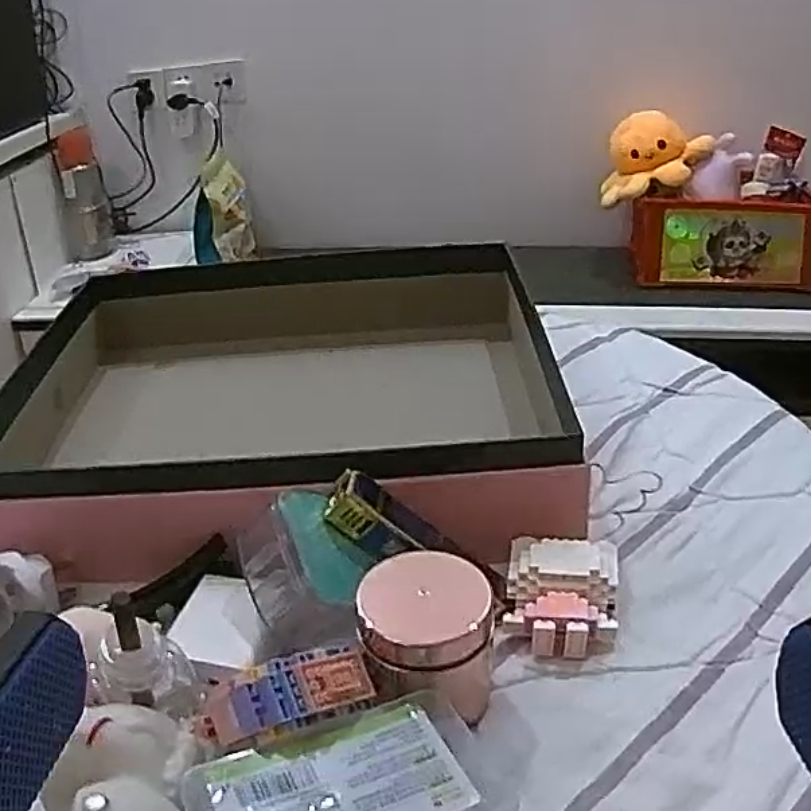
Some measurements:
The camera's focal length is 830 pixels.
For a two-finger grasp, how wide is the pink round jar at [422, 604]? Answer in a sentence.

The breadth of the pink round jar at [422, 604] is about 4.1 cm.

